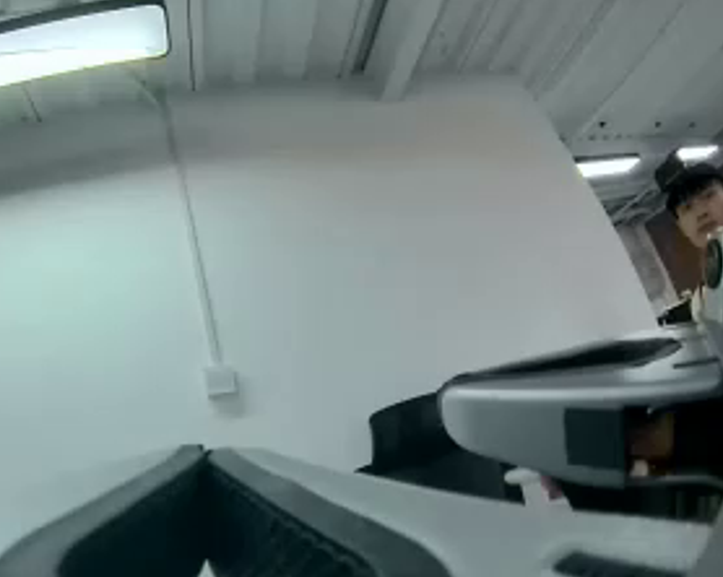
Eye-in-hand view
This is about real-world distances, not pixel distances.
Question: How far is point (x=357, y=89) away from point (x=191, y=180)? Tell me briefly.
Answer: ~3.3 ft

Question: camera distance: point (x=227, y=136) less than point (x=357, y=89)? Write 1 for yes and 0 for no.
Answer: 1

Question: What's the camera's distance to point (x=159, y=115)? Tell me briefly.
Answer: Around 4.7 ft.

Question: Please tell me the depth of point (x=92, y=48) as seen from the camera. Answer in a sentence.
Answer: The camera is 2.7 ft from point (x=92, y=48).

Question: how far is point (x=537, y=152) from point (x=22, y=48) in real life
Answer in a sentence.
Answer: It comes to 7.7 ft.

Question: Estimate depth: point (x=191, y=180). Tell me briefly.
Answer: Around 4.5 ft.

Question: What distance is point (x=537, y=152) from the camera at? Tell me briefly.
Answer: Somewhere near 7.0 ft.

Question: Between point (x=92, y=48) and point (x=227, y=136), how far is it? Tell me briefly.
Answer: About 2.4 ft, straight-line.

